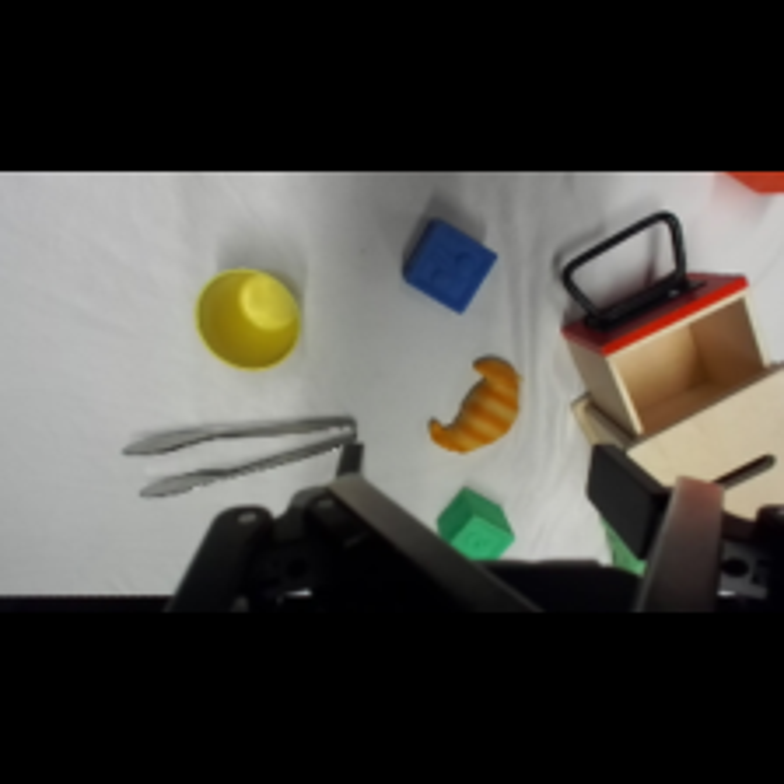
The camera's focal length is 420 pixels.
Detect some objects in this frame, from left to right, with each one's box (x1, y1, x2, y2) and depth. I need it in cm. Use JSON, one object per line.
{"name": "metal tongs", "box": [122, 416, 357, 497], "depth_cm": 45.4}
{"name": "yellow cup", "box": [196, 270, 301, 371], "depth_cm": 39.9}
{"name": "blue block", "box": [402, 220, 497, 315], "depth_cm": 35.3}
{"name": "toy croissant", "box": [430, 360, 522, 452], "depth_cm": 42.9}
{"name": "green block", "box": [438, 490, 514, 560], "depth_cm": 45.1}
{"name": "red object", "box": [564, 273, 749, 357], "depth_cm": 33.2}
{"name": "wooden toy box", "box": [564, 262, 784, 518], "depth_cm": 44.0}

